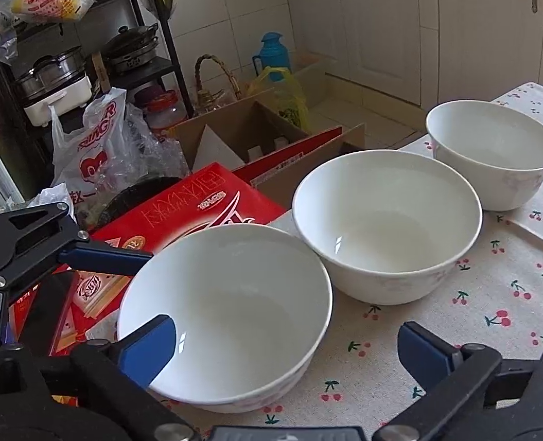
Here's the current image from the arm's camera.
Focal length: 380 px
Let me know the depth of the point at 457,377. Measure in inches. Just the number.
3.0

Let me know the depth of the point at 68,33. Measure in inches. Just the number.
48.3

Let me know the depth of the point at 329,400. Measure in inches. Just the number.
7.3

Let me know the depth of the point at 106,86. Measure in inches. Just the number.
46.0

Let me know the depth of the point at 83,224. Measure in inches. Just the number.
41.5

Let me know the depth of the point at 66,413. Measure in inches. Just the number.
2.2

